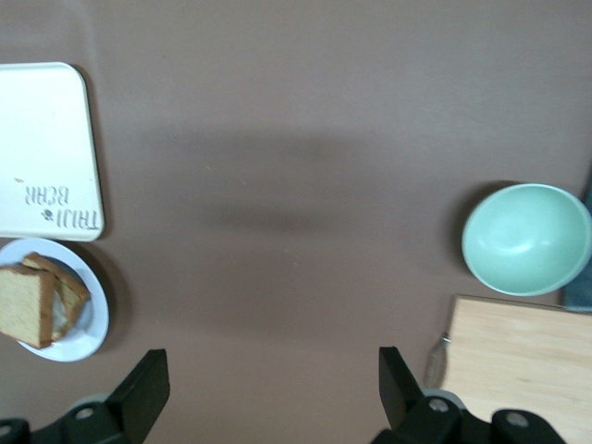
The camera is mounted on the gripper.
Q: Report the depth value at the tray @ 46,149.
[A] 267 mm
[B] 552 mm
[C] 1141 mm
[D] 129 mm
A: [B] 552 mm
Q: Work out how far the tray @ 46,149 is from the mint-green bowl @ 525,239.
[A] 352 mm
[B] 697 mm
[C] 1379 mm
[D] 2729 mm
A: [B] 697 mm
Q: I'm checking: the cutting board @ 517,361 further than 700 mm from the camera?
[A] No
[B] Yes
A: [A] No
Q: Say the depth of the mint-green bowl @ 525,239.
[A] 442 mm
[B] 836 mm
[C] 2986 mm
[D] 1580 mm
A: [A] 442 mm
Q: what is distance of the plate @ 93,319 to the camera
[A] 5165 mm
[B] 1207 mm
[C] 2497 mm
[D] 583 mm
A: [D] 583 mm
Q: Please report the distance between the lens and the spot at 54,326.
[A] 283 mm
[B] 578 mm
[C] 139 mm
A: [B] 578 mm
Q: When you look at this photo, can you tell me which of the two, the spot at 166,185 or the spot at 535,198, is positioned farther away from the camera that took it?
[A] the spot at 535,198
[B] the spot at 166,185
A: [B] the spot at 166,185
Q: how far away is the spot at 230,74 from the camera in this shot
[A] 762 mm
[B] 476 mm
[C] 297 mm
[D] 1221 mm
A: [B] 476 mm
